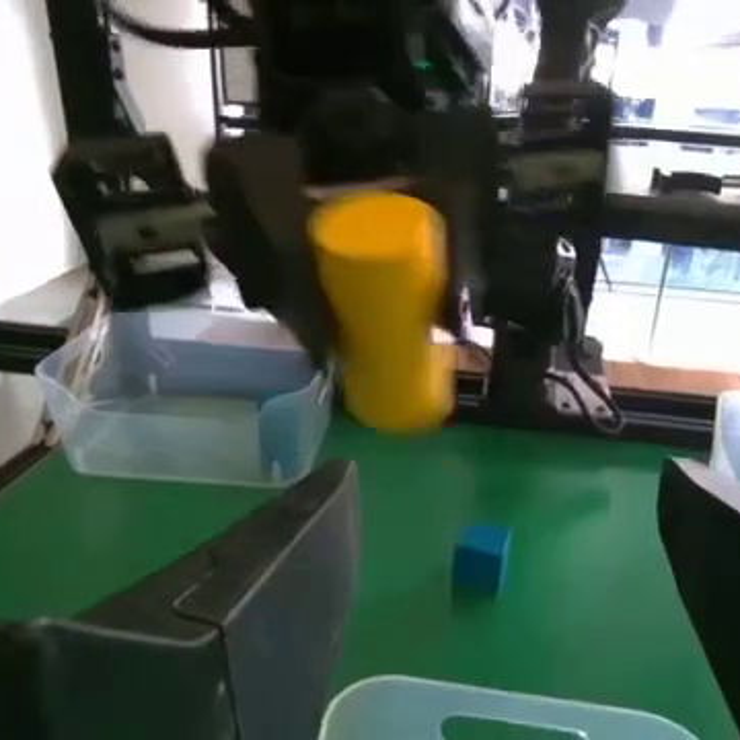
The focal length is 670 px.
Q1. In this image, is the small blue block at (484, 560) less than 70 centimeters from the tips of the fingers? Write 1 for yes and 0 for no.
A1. 1

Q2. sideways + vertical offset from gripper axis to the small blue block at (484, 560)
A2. right: 0.5 centimeters / down: 18.7 centimeters

